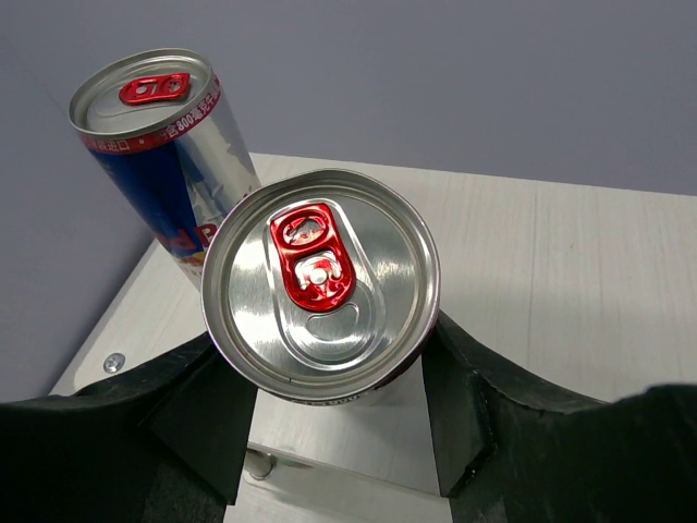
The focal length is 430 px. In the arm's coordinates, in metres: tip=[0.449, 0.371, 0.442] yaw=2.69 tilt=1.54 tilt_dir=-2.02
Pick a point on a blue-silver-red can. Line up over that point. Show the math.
Blue-silver-red can: pixel (321, 283)
Spot straight below the gripper: (342, 312)
Offset right in the picture ≈ 0.002 m
Offset up in the picture ≈ -0.017 m, ignoring height (the point only appears above the landing spot because of the viewpoint)
Picture right, in the arm's axes = (cos(yaw), sin(yaw)) = (cos(2.69), sin(2.69)) = (-0.900, 0.436)
Picture up, in the arm's axes = (-sin(yaw), cos(yaw)) = (-0.436, -0.900)
Move = offset right * picture right + offset up * picture up = 0.002 * (-0.900, 0.436) + (-0.017) * (-0.436, -0.900) = (0.006, 0.016) m
Target = tip + move = (0.449, 0.371) + (0.006, 0.016) = (0.455, 0.387) m
Length of the move = sqrt(0.006^2 + 0.016^2) = 0.017 m
Lined up to begin with (within 0.02 m)? 0.017 < 0.02, so yes
